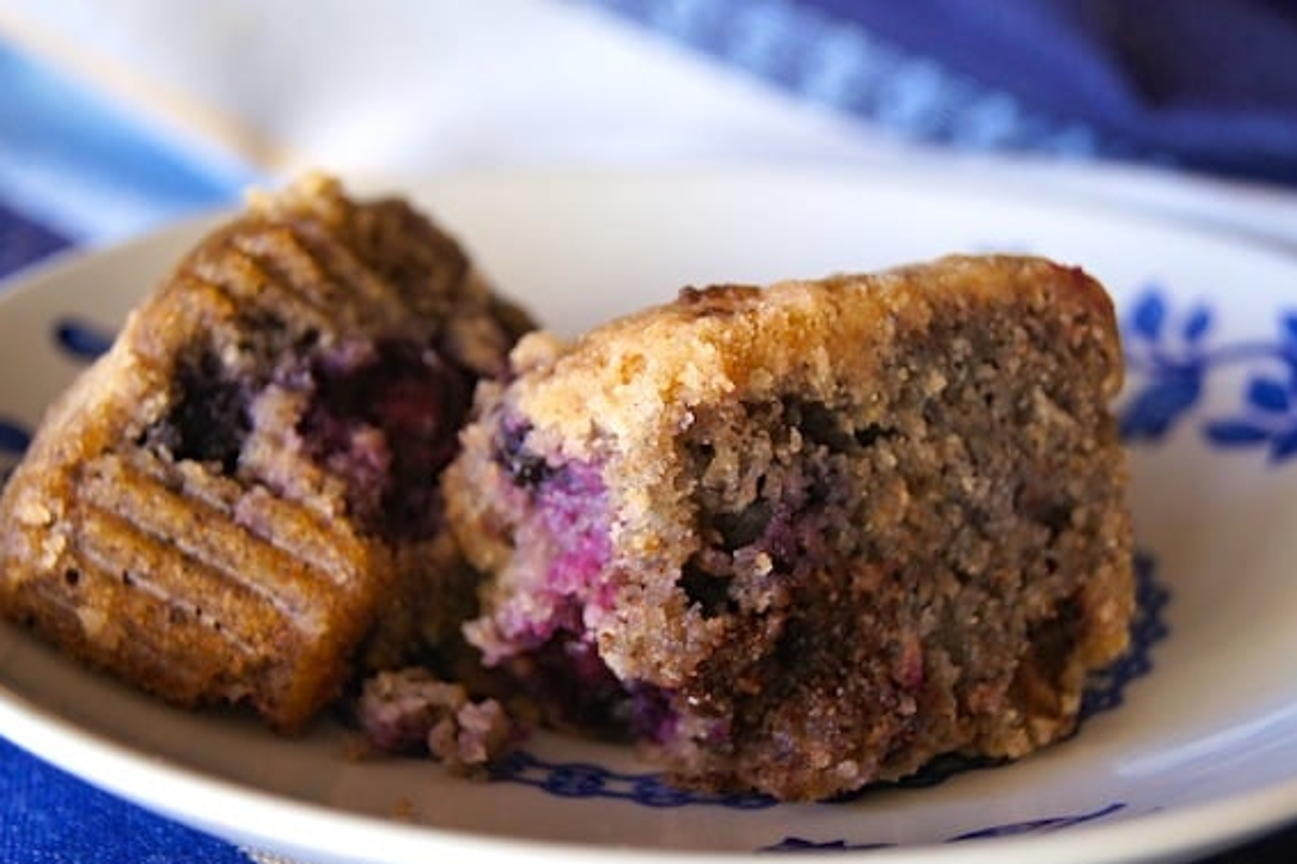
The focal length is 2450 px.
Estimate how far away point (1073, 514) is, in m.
0.231
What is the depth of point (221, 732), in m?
0.226
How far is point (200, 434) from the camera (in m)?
0.234
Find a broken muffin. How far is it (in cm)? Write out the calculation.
Pixel: (810, 525)
Edge pixels: (480, 567), (1119, 477)
Size in the image = √((1119 − 480)² + (567 − 477)²) = 645 px
True size ≈ 5.8 cm
Depth = focal length × true size ÷ size in the image = 2450 × 5.8 ÷ 645 = 22.0 cm
